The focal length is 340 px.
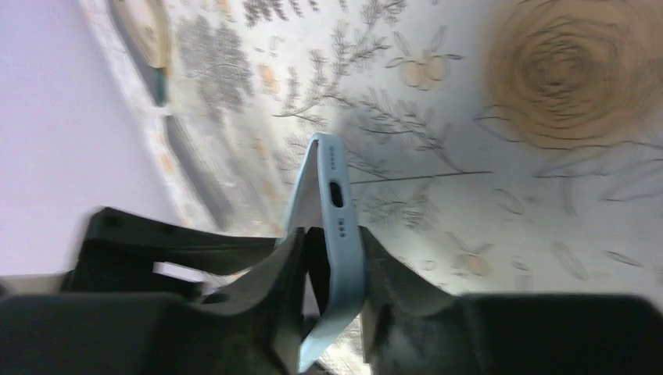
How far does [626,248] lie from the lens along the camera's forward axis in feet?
0.293

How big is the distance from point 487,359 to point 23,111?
87.6 centimetres

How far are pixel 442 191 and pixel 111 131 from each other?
0.801 metres

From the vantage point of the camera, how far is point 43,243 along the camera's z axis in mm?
665

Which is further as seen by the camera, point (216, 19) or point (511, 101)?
point (216, 19)

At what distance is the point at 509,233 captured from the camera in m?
0.115

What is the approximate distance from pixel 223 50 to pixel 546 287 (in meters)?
0.226

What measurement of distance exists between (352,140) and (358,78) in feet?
0.098

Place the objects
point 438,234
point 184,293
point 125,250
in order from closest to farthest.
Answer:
point 438,234 < point 125,250 < point 184,293

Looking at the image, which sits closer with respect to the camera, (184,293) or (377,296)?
(377,296)

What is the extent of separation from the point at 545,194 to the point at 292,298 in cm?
8.0

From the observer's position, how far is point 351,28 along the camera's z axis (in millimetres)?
133

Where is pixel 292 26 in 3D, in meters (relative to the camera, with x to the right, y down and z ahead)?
(-0.020, -0.078, 0.160)

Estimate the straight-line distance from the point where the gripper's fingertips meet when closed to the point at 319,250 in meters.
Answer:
0.028

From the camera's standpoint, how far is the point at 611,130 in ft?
0.268

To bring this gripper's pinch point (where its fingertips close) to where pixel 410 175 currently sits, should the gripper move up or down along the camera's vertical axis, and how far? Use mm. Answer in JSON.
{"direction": "up", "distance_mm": 25}

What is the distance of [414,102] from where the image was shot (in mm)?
124

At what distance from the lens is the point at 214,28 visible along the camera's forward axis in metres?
0.226

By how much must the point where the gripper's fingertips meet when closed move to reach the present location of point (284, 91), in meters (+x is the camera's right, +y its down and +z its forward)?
(-0.027, -0.074, 0.040)

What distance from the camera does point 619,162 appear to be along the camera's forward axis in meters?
0.083

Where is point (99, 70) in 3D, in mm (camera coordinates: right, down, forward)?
(-495, -254, 704)

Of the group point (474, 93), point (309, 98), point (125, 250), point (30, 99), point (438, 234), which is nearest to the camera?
point (474, 93)

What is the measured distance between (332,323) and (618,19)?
0.114m

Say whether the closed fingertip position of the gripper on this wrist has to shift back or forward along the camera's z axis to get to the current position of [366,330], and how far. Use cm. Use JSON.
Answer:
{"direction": "back", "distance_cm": 4.2}

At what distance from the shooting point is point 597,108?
82mm

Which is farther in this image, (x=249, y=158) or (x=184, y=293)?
(x=249, y=158)

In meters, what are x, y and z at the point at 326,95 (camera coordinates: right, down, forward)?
(-0.004, -0.046, 0.162)
